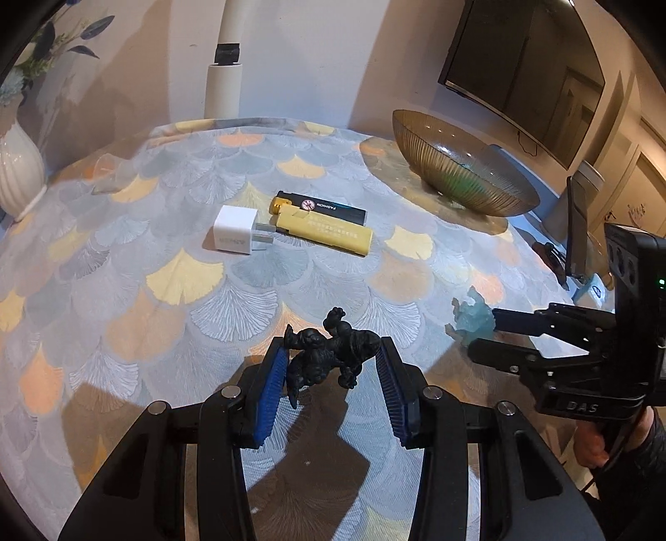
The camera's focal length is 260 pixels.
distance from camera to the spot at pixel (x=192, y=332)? 0.132 m
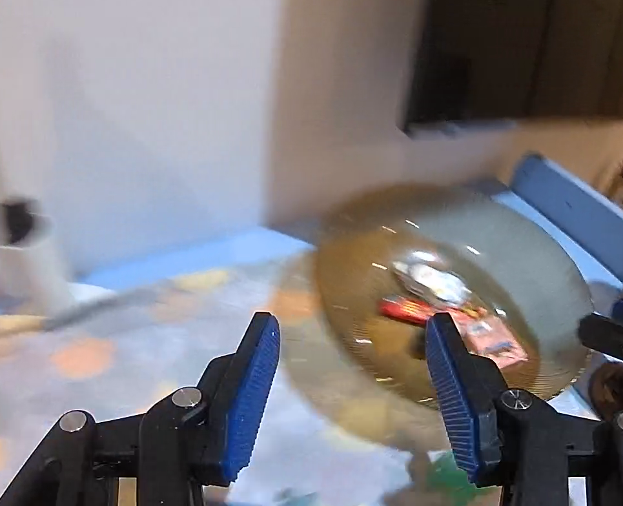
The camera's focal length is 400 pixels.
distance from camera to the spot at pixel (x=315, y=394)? 0.307 m
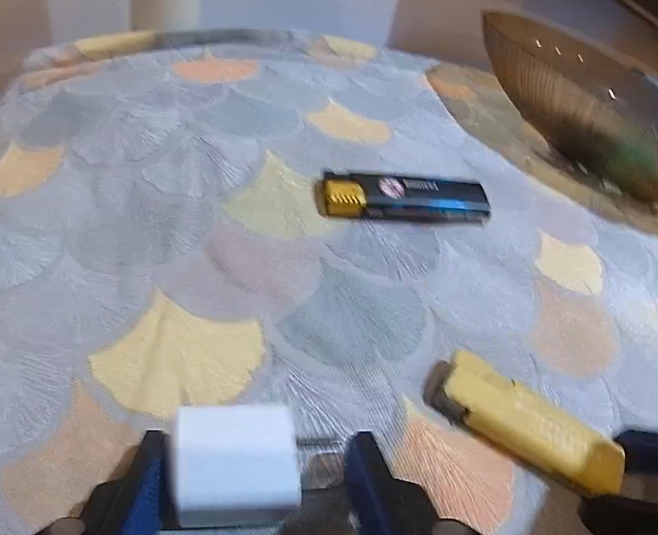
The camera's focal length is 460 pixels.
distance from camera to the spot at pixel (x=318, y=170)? 0.216 m
